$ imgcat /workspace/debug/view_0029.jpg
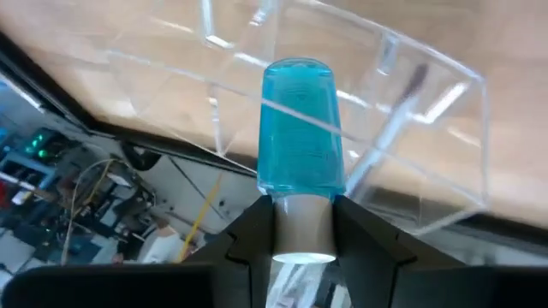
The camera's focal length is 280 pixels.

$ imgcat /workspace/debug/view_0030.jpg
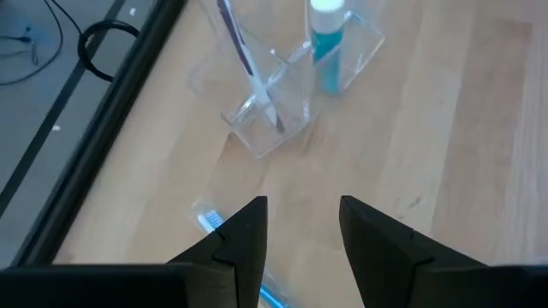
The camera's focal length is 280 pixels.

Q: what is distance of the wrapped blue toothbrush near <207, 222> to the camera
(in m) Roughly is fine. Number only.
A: 0.2
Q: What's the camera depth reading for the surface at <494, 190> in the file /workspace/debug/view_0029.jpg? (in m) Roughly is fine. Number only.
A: 0.2
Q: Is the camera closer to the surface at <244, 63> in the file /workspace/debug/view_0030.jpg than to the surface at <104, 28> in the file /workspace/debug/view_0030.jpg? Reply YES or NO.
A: YES
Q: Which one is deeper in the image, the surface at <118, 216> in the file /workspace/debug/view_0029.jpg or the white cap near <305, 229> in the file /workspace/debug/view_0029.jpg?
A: surface at <118, 216> in the file /workspace/debug/view_0029.jpg
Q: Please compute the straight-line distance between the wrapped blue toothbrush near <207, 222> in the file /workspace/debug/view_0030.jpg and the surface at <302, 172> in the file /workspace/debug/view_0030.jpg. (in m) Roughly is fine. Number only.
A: 0.1
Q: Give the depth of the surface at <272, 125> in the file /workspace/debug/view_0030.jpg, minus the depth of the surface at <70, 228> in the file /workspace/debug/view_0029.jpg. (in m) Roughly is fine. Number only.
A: -3.4
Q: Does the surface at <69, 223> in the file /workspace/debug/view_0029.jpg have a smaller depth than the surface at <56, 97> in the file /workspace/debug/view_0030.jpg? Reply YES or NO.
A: NO
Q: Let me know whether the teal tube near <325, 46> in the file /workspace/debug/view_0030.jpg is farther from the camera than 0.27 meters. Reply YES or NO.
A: NO
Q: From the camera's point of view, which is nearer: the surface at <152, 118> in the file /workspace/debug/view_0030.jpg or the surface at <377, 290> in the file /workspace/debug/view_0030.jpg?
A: surface at <377, 290> in the file /workspace/debug/view_0030.jpg
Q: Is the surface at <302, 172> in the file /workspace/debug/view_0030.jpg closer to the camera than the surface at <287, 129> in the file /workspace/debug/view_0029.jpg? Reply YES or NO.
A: NO
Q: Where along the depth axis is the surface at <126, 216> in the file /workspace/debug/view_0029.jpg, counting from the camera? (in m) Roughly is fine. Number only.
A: 4.2
